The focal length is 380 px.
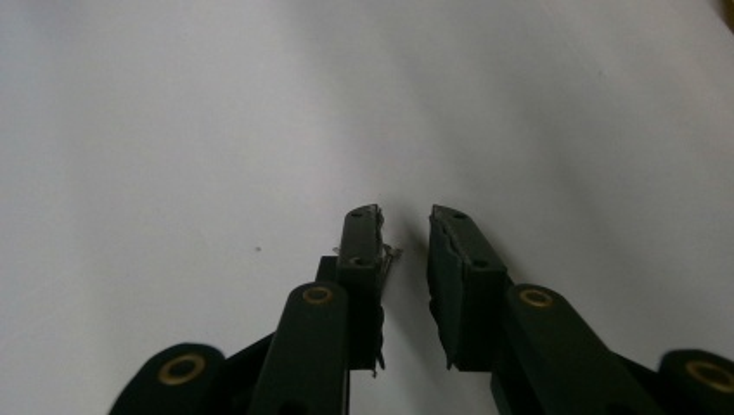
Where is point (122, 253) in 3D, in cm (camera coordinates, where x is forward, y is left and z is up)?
(12.8, 8.4, -1.6)

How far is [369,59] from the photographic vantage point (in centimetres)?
13.4

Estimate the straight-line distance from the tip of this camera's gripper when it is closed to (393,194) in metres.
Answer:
0.014

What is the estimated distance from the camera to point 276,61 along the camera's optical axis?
139 millimetres

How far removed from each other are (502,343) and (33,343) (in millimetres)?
148

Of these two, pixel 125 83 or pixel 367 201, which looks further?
pixel 125 83

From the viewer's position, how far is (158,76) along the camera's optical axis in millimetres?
143

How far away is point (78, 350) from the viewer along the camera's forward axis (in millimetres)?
122

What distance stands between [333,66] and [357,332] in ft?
0.325

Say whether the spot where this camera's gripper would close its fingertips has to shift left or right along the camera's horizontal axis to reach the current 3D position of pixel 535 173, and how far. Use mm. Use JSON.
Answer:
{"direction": "right", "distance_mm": 44}

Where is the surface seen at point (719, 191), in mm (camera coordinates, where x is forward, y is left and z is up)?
(110, -104, 5)

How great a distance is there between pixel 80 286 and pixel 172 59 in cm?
8.9

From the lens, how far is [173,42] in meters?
0.146

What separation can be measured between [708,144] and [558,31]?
5.8 cm

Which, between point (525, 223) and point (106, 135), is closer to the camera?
point (525, 223)

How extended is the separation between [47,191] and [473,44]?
0.162m

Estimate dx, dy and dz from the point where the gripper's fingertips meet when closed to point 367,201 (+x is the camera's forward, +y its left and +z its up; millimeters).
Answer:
(10, 8, 8)

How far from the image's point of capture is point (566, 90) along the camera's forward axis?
12.2 cm

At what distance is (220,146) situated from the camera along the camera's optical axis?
0.133m

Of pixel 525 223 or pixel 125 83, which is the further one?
pixel 125 83

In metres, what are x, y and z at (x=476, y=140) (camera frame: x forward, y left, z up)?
(0.122, -0.036, 0.022)

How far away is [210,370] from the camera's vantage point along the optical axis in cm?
5.3

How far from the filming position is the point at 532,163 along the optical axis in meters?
0.118

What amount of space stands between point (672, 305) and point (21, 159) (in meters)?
0.223

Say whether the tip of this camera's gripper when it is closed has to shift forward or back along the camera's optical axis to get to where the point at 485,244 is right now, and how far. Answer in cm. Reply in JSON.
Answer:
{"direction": "back", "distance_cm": 3.5}
